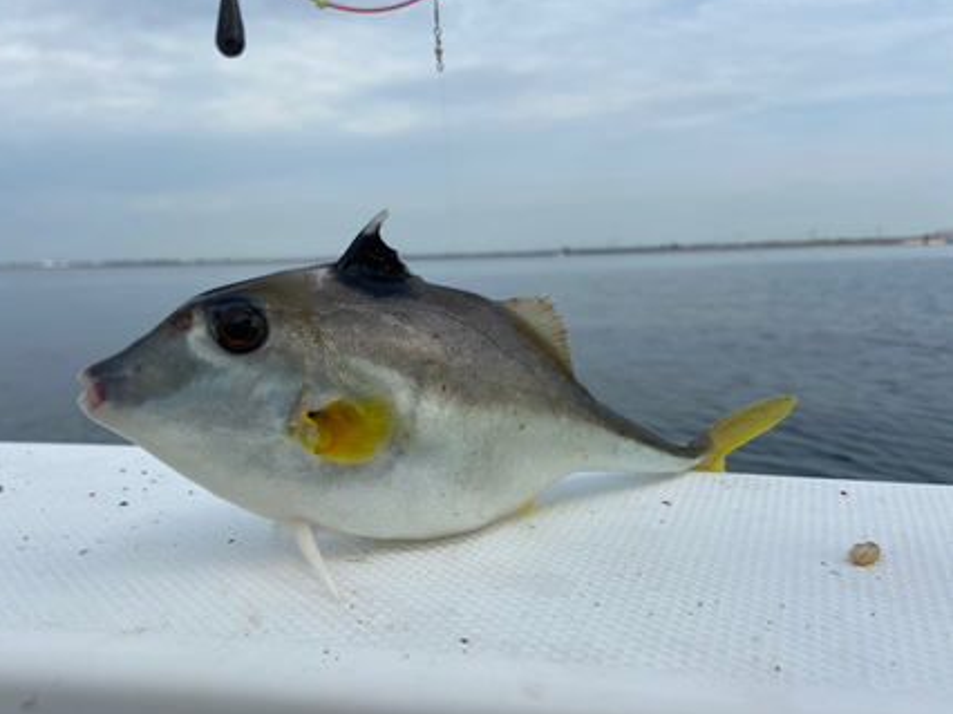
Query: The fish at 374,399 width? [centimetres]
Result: 8.9 cm
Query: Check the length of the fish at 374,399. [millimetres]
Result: 162 mm
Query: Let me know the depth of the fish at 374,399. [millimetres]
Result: 192 mm
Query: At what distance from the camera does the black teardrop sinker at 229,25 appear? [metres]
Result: 0.469 m
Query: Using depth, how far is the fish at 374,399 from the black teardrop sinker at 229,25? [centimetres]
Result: 35.3 cm
